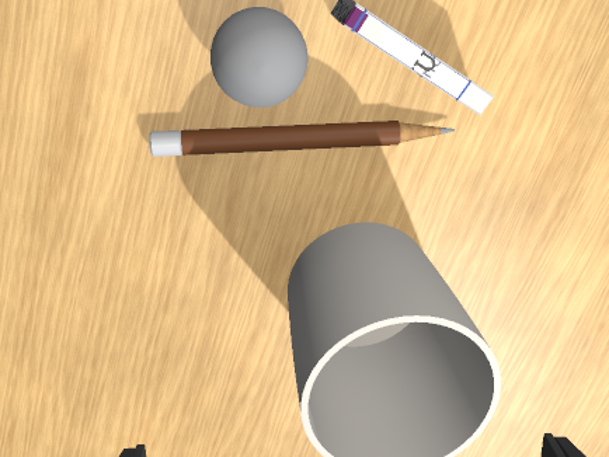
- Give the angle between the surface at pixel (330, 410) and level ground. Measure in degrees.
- 88°.
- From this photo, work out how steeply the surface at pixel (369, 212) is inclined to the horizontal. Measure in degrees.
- 0°.
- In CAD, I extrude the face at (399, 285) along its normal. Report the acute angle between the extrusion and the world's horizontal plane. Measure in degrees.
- 1°.
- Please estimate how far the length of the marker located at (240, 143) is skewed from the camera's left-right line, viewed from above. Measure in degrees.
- 0°.
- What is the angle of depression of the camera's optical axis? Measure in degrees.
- 63°.
